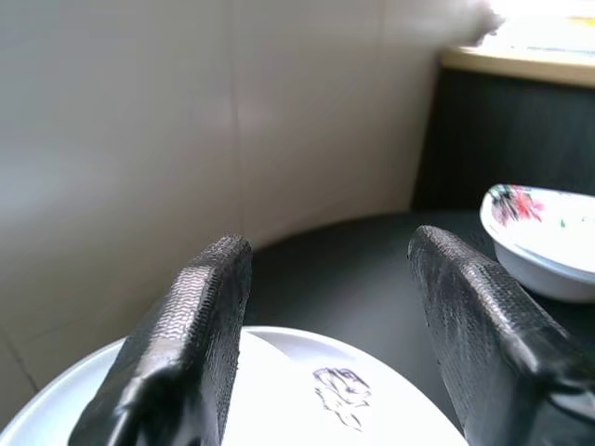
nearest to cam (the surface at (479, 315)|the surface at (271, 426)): the surface at (479, 315)
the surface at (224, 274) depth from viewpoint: 7.4 centimetres
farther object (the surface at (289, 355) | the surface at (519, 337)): the surface at (289, 355)
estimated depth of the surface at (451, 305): 7.8 centimetres
